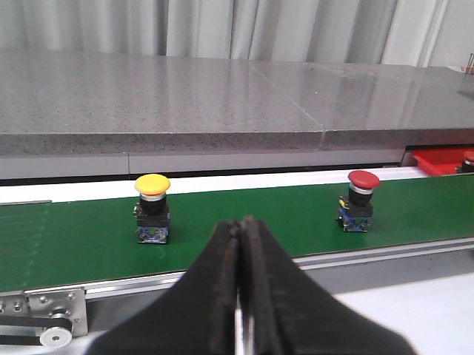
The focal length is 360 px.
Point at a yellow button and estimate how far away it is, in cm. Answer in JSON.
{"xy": [150, 184], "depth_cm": 40.5}
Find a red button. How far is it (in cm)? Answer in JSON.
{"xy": [363, 179], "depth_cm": 45.2}
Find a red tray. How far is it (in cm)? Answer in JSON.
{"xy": [438, 162], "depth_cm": 82.8}
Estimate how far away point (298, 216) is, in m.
0.492
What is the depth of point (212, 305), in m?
0.070
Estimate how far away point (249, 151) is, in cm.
70.1
